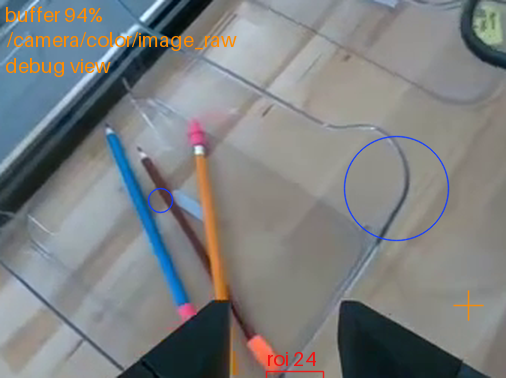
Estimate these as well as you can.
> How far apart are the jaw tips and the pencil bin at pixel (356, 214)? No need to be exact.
24 cm
